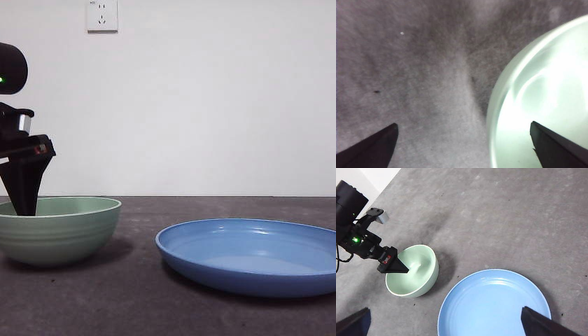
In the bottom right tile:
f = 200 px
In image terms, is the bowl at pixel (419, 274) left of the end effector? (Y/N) Y
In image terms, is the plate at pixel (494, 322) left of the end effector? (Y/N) N
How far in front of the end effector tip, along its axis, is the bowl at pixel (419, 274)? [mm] Approximately 364 mm
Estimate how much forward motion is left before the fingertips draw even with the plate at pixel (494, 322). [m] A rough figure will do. Approximately 0.20 m
